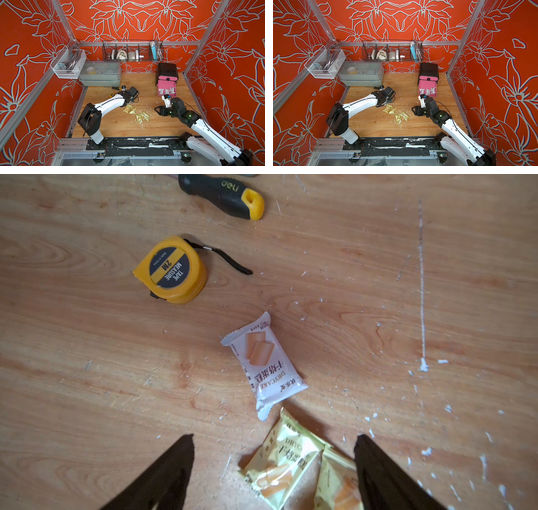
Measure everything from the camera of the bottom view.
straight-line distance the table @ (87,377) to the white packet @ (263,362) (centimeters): 18.6
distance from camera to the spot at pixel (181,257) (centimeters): 18.7
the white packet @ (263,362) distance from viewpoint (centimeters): 17.5
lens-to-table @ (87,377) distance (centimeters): 19.6
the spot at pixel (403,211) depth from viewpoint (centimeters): 20.8
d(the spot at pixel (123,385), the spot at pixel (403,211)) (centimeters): 34.8
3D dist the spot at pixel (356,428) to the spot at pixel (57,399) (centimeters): 30.3
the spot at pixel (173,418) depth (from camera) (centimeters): 18.9
